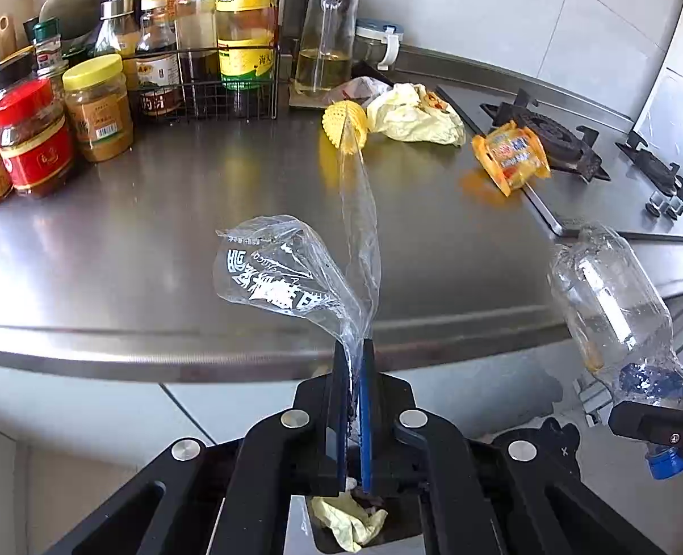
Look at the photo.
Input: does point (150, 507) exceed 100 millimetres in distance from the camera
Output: nope
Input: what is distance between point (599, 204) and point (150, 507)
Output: 520 millimetres
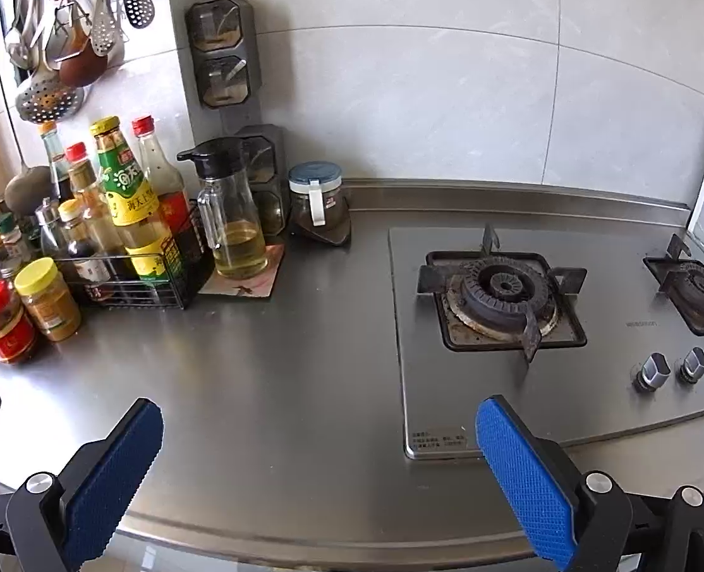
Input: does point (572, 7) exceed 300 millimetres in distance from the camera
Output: yep
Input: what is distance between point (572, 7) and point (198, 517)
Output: 877 millimetres
